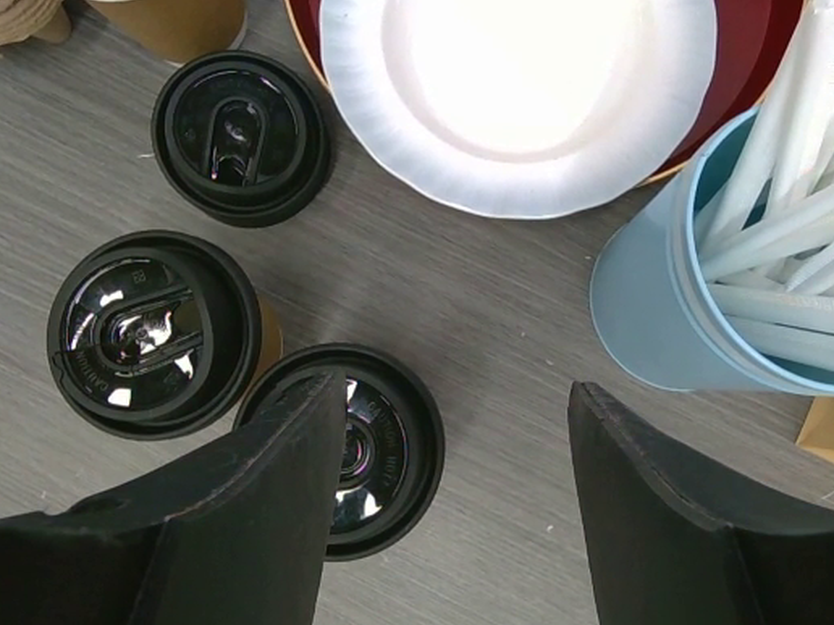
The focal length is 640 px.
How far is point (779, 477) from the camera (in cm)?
35.4
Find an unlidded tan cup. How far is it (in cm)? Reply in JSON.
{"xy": [181, 8], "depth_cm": 30.6}
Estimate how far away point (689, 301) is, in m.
0.217
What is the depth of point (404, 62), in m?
0.345
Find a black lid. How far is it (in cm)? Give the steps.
Location: (240, 133)
Opposite edges: (177, 73), (307, 203)
Apparent size = √((307 - 177)² + (203 - 73)²) = 184 px
Real size ≈ 9.2 cm
Distance = focal length · real size / apparent size = 640 · 9.2 / 184 = 32.0 cm
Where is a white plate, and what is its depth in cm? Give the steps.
Location: (519, 73)
Opposite edges: (327, 75), (710, 75)
Apparent size = 710 - 327 = 383 px
Real size ≈ 20.0 cm
Distance = focal length · real size / apparent size = 640 · 20.0 / 383 = 33.4 cm
